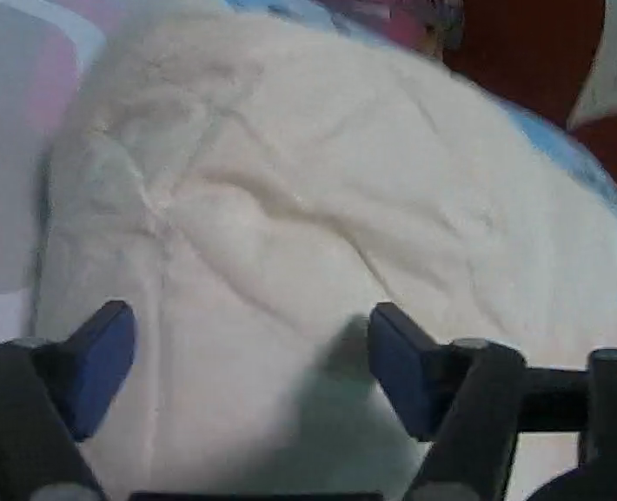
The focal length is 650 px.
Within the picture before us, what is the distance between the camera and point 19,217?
9.61 inches

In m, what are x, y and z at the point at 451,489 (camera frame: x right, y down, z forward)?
(0.016, 0.026, 0.066)

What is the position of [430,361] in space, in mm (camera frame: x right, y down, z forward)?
(22, 20, 116)

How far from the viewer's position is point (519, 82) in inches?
59.17

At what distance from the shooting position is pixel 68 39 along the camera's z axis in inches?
13.14

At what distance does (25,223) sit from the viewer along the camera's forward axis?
0.799 feet

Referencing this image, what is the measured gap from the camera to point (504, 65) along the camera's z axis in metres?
1.543

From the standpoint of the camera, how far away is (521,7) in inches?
60.13

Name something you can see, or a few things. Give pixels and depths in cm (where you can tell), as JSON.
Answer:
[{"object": "red heart-shaped headboard", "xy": [532, 8], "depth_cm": 150.6}, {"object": "cream padded garment", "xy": [315, 199]}]

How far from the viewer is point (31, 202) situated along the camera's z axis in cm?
25.2

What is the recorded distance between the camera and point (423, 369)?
0.383 feet
